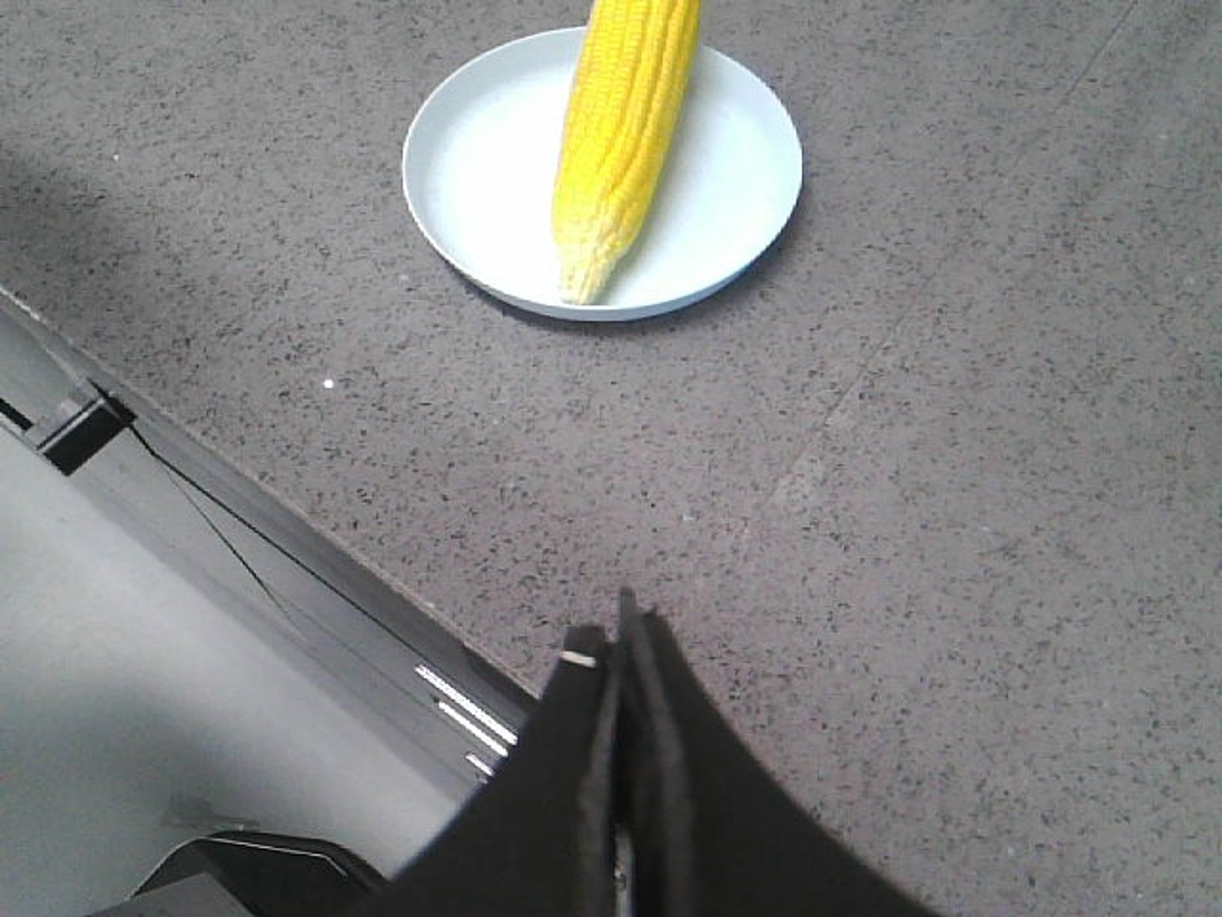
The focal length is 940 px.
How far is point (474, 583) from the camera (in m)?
0.35
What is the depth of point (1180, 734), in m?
0.32
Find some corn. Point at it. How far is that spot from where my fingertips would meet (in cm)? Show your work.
Where the fingertips would meet: pixel (629, 694), depth ≈ 11.7 cm
Corn: pixel (638, 48), depth ≈ 42.0 cm
Forward = object depth - fingertip depth = 42.0 - 11.7 = 30.3 cm
Right of the fingertips ≈ 1.2 cm
Down from the fingertips ≈ -20.4 cm
Total distance = sqrt(forward^2 + right^2 + down^2) = sqrt(30.3^2 + 1.2^2 + (-20.4)^2) = 36.5 cm
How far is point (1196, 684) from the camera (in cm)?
32.8
